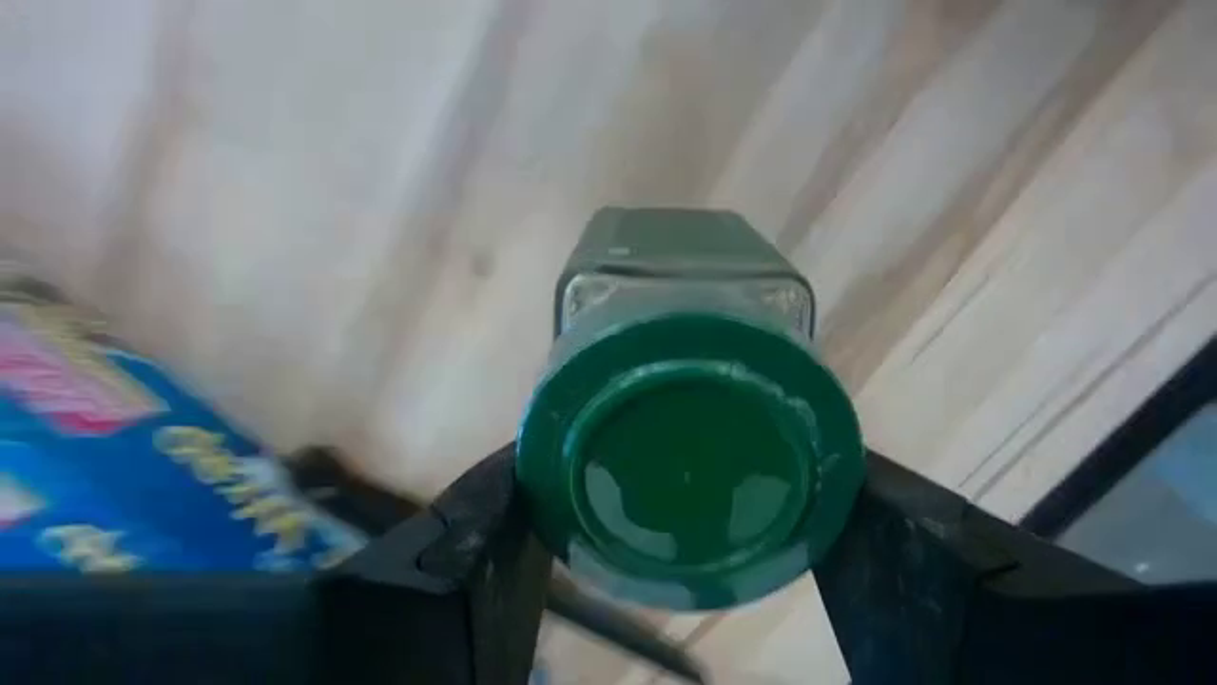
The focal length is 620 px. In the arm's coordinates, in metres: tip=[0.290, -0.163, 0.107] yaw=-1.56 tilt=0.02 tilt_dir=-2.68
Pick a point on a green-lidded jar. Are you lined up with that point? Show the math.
Green-lidded jar: at (691, 469)
Where the gripper would land: (670, 454)
Error right in the picture ≈ -0.001 m
Error up in the picture ≈ 0.016 m (measured in the arm's xy plane; from this camera angle, the point appears below the landing spot)
Picture right, in the arm's axes = (cos(yaw), sin(yaw)) = (cos(-1.56), sin(-1.56)) = (0.011, -1.000)
Picture up, in the arm's axes = (-sin(yaw), cos(yaw)) = (1.000, 0.011)
Move = error right · picture right + error up · picture up = -0.001 · (0.011, -1.000) + 0.016 · (1.000, 0.011) = (0.016, 0.001) m
Target = tip + move = (0.290, -0.163) + (0.016, 0.001) = (0.306, -0.162) m
Distance to move = √(0.016² + 0.001²) = 0.016 m
Lined up (within 0.02 m)? 0.016 < 0.02, so yes
